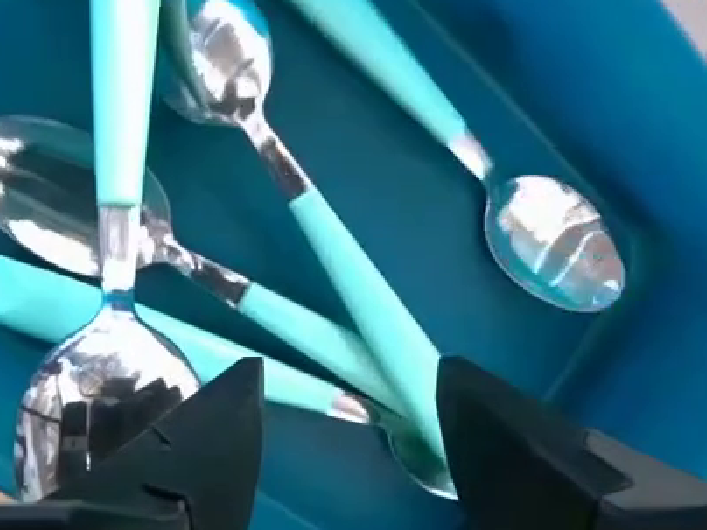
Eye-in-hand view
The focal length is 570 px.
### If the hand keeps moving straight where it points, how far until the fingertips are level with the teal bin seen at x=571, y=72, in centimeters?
Approx. 10.0 cm.

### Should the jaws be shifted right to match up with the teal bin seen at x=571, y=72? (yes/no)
yes

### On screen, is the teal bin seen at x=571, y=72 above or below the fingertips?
The teal bin seen at x=571, y=72 appears above the fingertips in the camera image.

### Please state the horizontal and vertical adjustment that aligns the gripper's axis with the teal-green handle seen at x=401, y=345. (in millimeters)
It's 17 mm to the right and 22 mm down.

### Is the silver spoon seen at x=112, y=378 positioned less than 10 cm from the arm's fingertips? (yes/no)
yes

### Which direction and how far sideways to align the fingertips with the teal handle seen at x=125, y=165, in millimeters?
Approximately 54 mm to the left.

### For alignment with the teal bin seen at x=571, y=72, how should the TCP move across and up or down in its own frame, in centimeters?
The alignment correction needed for the teal bin seen at x=571, y=72 in the gripper's frame is 7.3 cm to the right and 5.7 cm up.

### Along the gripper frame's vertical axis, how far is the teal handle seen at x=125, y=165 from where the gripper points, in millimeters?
The up/down move of the end effector in its own frame that lines it up with the teal handle seen at x=125, y=165 is 36 mm up.

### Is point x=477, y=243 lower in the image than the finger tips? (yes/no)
No.

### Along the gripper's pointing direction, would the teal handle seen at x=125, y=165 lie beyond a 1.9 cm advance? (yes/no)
yes

